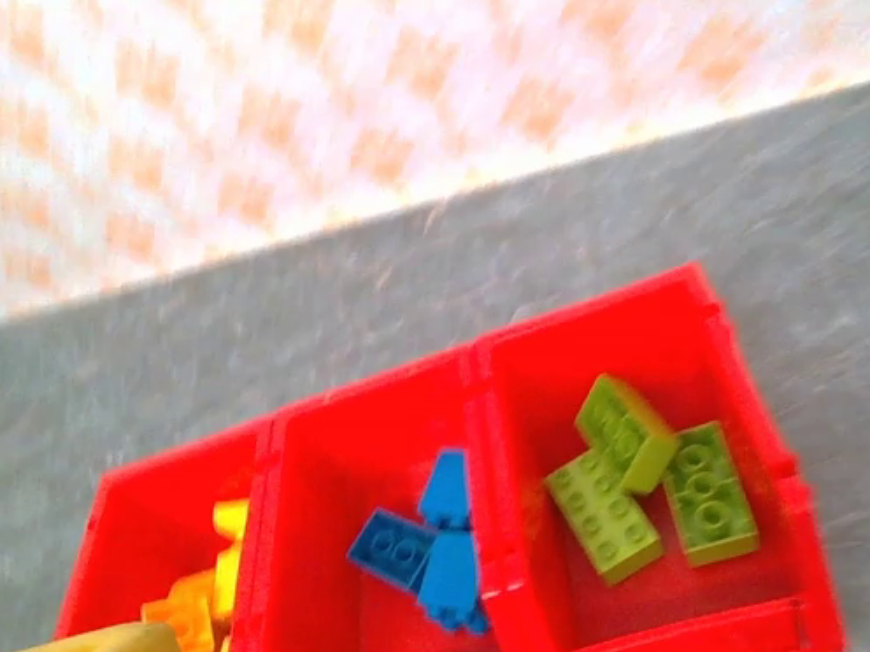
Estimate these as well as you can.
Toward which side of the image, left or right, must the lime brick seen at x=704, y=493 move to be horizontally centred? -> left
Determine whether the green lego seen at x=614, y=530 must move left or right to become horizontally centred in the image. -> left
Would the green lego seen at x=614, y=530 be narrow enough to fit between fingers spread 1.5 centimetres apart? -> nope
